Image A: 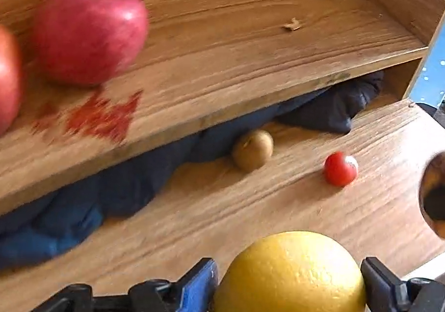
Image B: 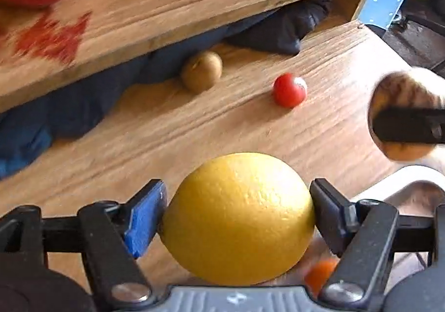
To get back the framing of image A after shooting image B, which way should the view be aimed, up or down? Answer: up
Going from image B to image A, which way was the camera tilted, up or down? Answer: up
